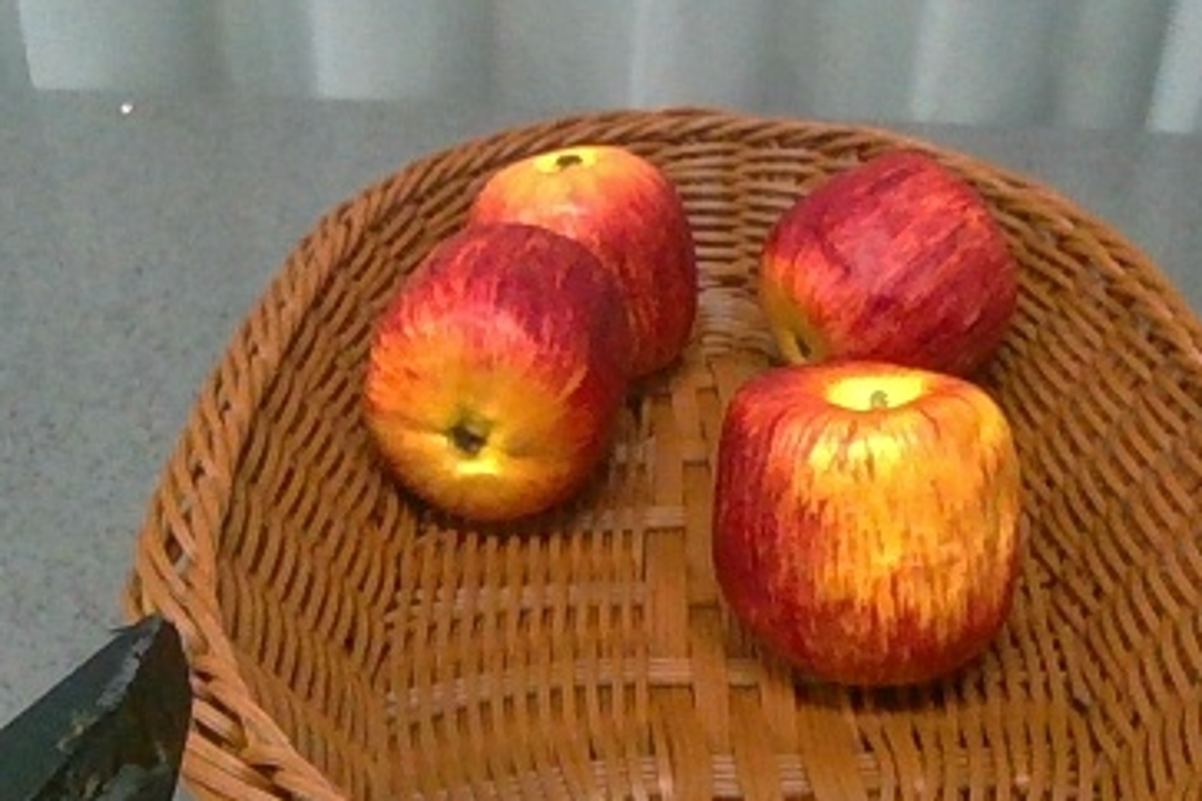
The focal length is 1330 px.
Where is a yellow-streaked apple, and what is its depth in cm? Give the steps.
Location: (597, 193)
Opposite edges: (530, 160), (695, 318)
Span in pixels = sqrt((695 - 530)**2 + (318 - 160)**2) = 228 px
Real span ~ 6.7 cm
Distance from the camera = focal length * real span / span in pixels = 1330 * 6.7 / 228 = 39.1 cm
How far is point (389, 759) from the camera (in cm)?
27.0
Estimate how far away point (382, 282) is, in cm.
38.5
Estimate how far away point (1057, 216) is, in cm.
39.0
